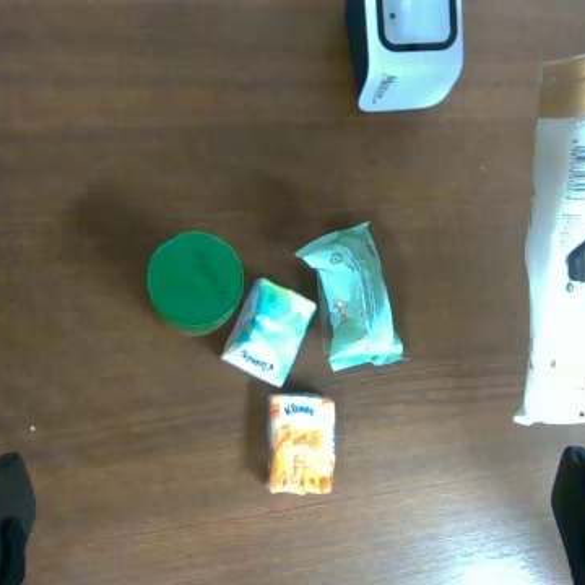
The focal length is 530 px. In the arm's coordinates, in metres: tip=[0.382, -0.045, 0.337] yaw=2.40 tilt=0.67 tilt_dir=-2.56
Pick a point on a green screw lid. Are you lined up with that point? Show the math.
Green screw lid: at (195, 275)
Going straight down, the gripper lands at: (216, 414)
Error right in the picture ≈ -0.021 m
Error up in the picture ≈ 0.096 m
Picture right, in the arm's axes = (cos(yaw), sin(yaw)) = (cos(2.40), sin(2.40)) = (-0.737, 0.675)
Picture up, in the arm's axes = (-sin(yaw), cos(yaw)) = (-0.675, -0.737)
Move = error right × picture right + error up × picture up = -0.021 × (-0.737, 0.675) + 0.096 × (-0.675, -0.737) = (-0.049, -0.085) m
New position = tip + move = (0.382, -0.045) + (-0.049, -0.085) = (0.333, -0.130) m
Distance to move = √((-0.049)² + (-0.085)²) = 0.098 m
Lined up (within 0.02 m)? 0.098 ≥ 0.02, so no
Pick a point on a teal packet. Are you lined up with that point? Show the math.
Teal packet: at (340, 254)
Going straight down, the gripper lands at: (216, 414)
Error right in the picture ≈ 0.092 m
Error up in the picture ≈ 0.128 m
Picture right, in the arm's axes = (cos(yaw), sin(yaw)) = (cos(2.40), sin(2.40)) = (-0.737, 0.675)
Picture up, in the arm's axes = (-sin(yaw), cos(yaw)) = (-0.675, -0.737)
Move = error right × picture right + error up × picture up = 0.092 × (-0.737, 0.675) + 0.128 × (-0.675, -0.737) = (-0.154, -0.032) m
New position = tip + move = (0.382, -0.045) + (-0.154, -0.032) = (0.228, -0.077) m
Distance to move = √((-0.154)² + (-0.032)²) = 0.157 m
Lined up (within 0.02 m)? 0.157 ≥ 0.02, so no
